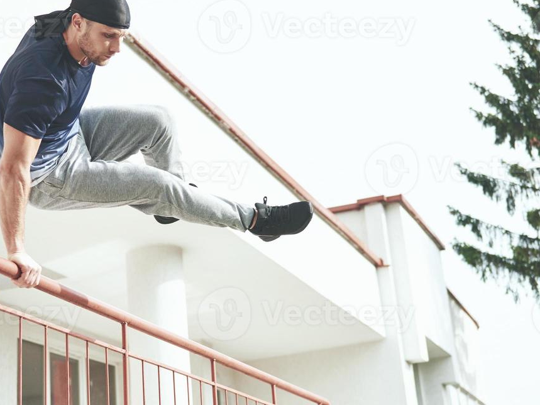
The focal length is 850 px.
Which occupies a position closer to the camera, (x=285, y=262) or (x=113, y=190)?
(x=113, y=190)

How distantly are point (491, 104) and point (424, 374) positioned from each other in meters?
5.88

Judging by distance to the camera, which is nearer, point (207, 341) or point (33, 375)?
point (33, 375)

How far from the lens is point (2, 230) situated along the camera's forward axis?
3.52m

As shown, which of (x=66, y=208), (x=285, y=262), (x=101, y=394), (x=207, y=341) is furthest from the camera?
(x=207, y=341)

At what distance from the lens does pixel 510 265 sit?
17301 millimetres

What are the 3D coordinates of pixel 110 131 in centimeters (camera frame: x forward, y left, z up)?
(412, 77, 35)

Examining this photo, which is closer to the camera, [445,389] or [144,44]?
[144,44]

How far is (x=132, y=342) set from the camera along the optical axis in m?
10.1

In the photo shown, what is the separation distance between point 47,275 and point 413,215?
8.11 m

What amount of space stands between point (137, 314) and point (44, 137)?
20.8ft

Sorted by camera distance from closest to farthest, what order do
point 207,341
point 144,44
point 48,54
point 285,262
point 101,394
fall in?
point 48,54, point 144,44, point 285,262, point 101,394, point 207,341

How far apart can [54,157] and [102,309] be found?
1554 mm

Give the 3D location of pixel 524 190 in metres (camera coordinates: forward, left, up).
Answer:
(17.70, -5.28, 0.24)

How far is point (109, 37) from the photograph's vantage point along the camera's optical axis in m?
3.52

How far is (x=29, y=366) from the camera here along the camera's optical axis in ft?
37.4

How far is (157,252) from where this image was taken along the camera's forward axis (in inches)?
394

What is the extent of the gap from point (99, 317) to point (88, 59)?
28.7ft

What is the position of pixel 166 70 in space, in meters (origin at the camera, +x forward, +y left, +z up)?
(8.18, 1.00, 1.27)

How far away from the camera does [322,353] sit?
1548cm

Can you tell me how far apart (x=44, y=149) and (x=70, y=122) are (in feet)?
0.55

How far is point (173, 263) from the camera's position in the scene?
10.1 metres

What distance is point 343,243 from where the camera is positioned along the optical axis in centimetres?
1341
